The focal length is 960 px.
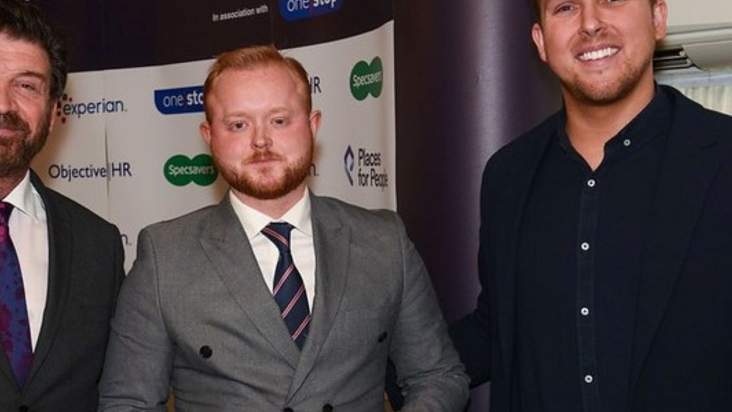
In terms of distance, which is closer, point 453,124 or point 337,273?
point 337,273

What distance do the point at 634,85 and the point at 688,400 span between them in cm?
71

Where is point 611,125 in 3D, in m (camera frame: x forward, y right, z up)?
(2.34, 0.58, 0.19)

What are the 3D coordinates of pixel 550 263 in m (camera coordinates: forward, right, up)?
(2.34, 0.44, -0.14)

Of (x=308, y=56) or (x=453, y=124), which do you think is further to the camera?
(x=308, y=56)

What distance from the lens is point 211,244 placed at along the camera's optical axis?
7.32 feet

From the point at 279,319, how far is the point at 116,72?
3.73 m

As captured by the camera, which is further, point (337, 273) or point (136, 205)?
point (136, 205)

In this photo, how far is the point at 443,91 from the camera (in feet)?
11.8

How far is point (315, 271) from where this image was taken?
2256mm

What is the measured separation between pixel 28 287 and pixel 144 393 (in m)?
0.40

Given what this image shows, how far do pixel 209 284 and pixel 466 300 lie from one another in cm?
161

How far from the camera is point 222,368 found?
7.01ft

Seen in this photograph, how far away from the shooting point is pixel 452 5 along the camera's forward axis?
3579 millimetres

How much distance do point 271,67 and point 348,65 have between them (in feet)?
7.21

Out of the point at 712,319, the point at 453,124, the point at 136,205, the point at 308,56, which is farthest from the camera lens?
the point at 136,205

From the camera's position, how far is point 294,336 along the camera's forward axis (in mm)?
2191

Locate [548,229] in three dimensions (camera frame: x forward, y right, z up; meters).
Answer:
(2.37, 0.44, -0.06)

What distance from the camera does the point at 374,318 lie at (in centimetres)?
227

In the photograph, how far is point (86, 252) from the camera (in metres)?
2.38

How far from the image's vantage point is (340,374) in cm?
220

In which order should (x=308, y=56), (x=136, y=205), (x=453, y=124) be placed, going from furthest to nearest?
(x=136, y=205)
(x=308, y=56)
(x=453, y=124)

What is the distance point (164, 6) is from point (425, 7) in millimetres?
2124
